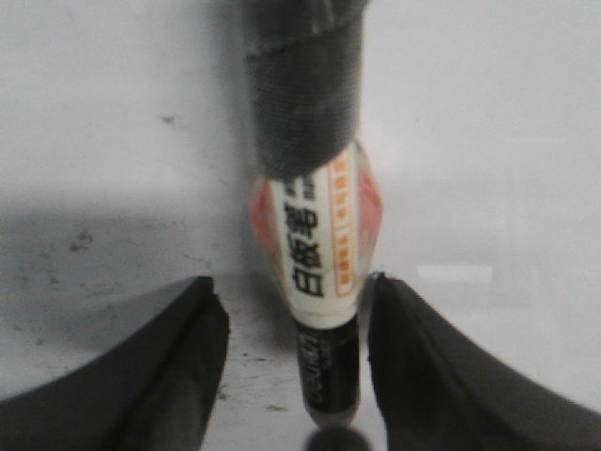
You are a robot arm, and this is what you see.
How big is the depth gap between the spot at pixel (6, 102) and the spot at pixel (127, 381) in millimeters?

by 23 millimeters

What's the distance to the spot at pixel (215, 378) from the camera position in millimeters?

That's 115 millimeters.

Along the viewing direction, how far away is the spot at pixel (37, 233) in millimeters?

Its depth is about 114 millimeters.

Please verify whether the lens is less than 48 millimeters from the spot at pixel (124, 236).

no

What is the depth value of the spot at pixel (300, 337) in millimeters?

Roughly 101 millimeters.

